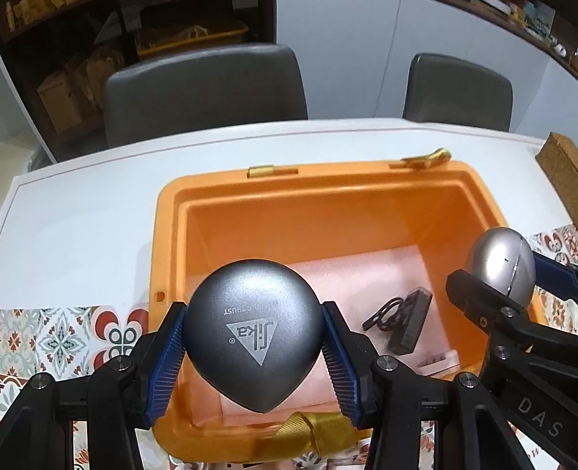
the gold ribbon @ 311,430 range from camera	5 in
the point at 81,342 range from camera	10 in
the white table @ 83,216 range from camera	14 in
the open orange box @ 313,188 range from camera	9 in
